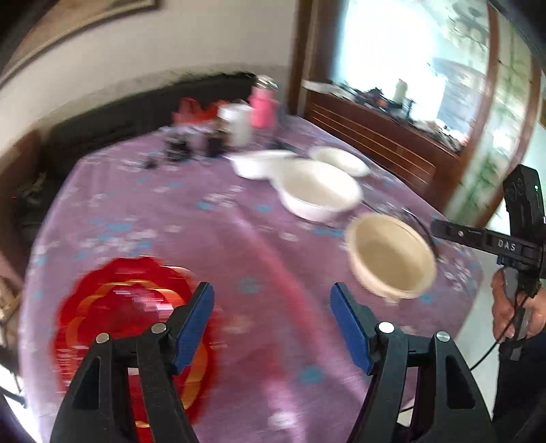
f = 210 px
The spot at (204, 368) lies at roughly 16 cm from the camera.
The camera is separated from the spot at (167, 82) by 120 cm.
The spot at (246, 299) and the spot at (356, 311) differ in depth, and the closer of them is the spot at (356, 311).
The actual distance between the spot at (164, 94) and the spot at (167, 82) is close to 24 cm.
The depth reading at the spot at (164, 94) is 111 cm.
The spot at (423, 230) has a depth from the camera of 36 cm.
